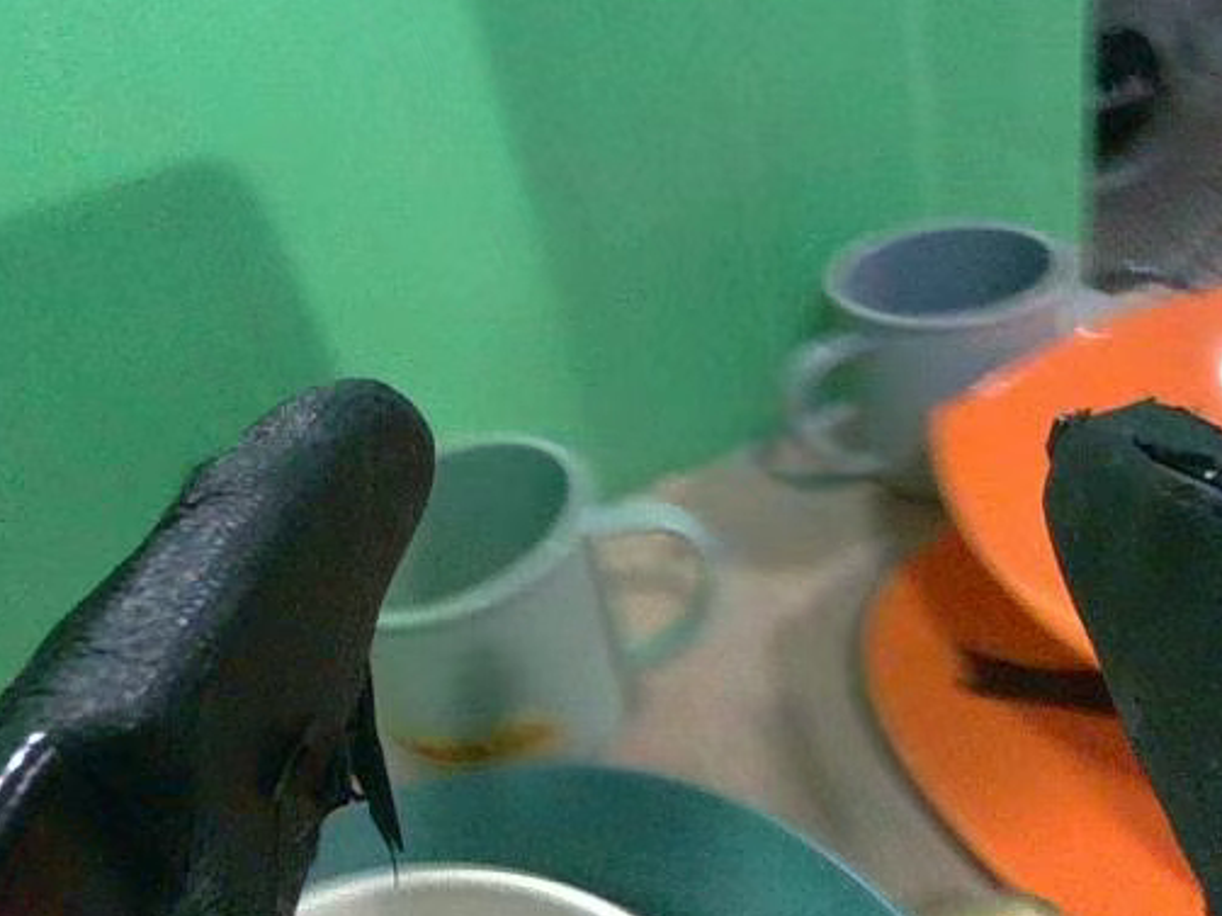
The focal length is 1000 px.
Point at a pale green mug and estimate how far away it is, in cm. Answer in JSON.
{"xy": [504, 657], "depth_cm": 24.5}
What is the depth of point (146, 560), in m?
0.066
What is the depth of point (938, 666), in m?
0.274
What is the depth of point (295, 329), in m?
0.318
